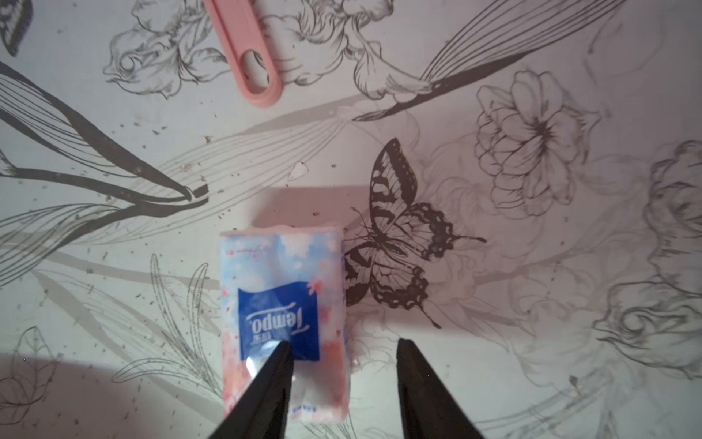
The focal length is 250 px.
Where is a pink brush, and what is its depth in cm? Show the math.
Pixel: (235, 22)
Edge pixels: (226, 57), (264, 42)
Size in the image = √((264 - 226)² + (57 - 42)²) = 41 px
Real size ≈ 2.1 cm
Depth = focal length · real size / size in the image = 250 · 2.1 / 41 = 12.8 cm
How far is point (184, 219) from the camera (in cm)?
13.5
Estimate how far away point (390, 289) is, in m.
0.122
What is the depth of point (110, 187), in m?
0.140
